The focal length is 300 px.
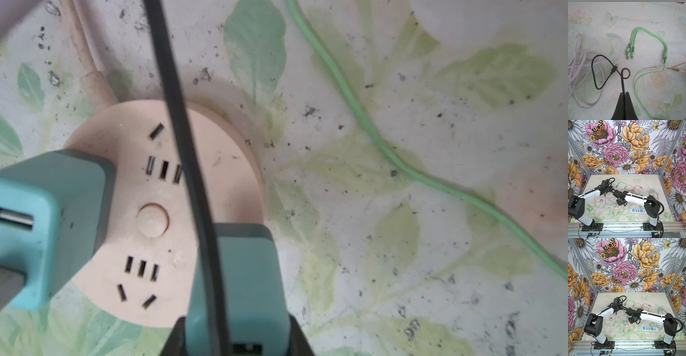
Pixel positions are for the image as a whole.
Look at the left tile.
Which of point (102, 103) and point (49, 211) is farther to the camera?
point (102, 103)

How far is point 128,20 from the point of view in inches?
5.35

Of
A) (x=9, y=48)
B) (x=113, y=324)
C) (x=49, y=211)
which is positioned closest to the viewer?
(x=49, y=211)

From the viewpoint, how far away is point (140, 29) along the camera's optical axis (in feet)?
0.451

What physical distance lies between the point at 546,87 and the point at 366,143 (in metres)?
0.086

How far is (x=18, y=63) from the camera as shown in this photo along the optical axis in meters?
0.134

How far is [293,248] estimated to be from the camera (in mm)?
170

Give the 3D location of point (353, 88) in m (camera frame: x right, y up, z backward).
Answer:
(0.033, 0.041, -0.155)

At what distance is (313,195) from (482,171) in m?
0.084

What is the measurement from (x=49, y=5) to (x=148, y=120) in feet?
0.263

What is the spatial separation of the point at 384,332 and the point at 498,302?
61 mm

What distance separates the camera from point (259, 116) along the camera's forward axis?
15.3cm

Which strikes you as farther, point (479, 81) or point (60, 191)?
point (479, 81)

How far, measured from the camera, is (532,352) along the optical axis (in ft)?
0.643

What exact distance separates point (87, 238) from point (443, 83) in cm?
17.4

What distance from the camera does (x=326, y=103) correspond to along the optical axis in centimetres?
15.5

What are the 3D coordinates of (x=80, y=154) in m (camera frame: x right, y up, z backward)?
(-0.089, 0.009, -0.120)

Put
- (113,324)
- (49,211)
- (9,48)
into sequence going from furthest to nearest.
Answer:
(113,324) → (9,48) → (49,211)

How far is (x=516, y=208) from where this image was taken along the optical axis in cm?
17.6

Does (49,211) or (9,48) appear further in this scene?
(9,48)

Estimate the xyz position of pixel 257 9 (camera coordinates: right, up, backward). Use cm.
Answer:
(-1.3, 7.6, -14.2)

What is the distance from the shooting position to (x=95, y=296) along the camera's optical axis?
135 millimetres

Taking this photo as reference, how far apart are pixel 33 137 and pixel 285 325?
159 mm
